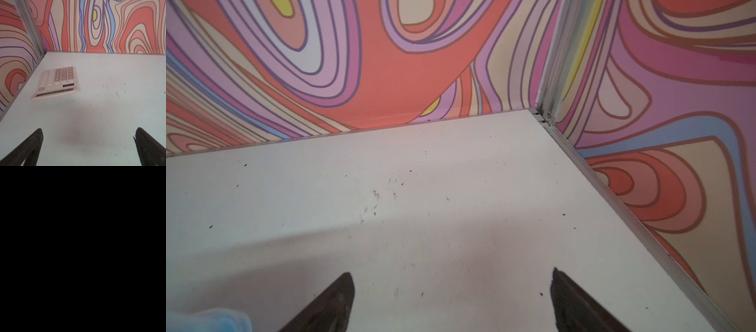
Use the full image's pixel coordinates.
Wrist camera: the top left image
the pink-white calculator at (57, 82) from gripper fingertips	8.7 inches
